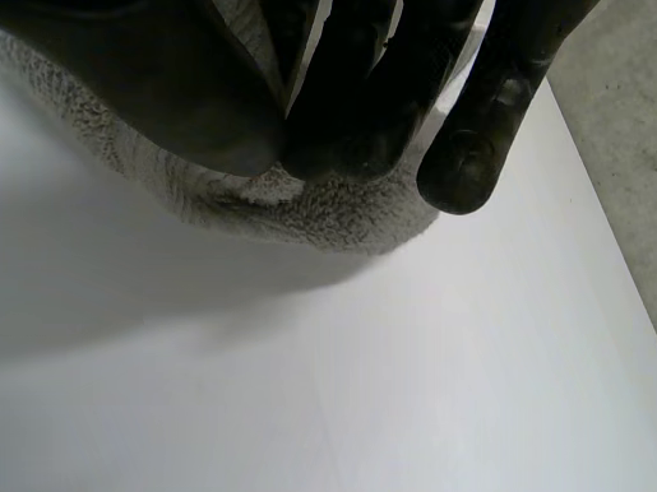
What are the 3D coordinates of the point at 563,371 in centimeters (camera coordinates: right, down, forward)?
(16.5, 8.8, 36.6)

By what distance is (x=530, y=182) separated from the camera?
1.532 feet

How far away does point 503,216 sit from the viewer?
1.250 feet

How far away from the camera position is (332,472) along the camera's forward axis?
188 mm

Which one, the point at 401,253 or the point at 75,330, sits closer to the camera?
the point at 75,330

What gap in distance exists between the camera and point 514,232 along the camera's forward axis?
1.264 ft

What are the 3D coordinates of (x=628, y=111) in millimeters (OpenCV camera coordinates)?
(348, -157, 590)

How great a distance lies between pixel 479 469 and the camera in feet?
0.831

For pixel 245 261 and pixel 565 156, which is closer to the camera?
pixel 245 261

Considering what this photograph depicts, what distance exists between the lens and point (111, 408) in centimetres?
13.8

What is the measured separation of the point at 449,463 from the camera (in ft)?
0.783

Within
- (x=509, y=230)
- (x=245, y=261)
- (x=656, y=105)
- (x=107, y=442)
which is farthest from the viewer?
(x=656, y=105)

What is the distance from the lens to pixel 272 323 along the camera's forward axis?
18.9 centimetres

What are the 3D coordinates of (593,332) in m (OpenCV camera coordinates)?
(0.226, 0.073, 0.443)

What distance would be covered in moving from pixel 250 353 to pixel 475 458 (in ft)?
0.462

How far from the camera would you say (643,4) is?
0.568 metres

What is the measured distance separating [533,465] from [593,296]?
23.5cm

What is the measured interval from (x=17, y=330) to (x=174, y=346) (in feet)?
0.149

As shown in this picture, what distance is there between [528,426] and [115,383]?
0.248 m

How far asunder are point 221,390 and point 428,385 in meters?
0.116

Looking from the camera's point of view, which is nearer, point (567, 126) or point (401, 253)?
point (401, 253)

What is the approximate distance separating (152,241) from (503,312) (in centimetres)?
23.5

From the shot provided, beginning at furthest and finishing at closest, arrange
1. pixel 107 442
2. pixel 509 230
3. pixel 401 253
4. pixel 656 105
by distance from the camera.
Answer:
pixel 656 105 > pixel 509 230 > pixel 401 253 > pixel 107 442
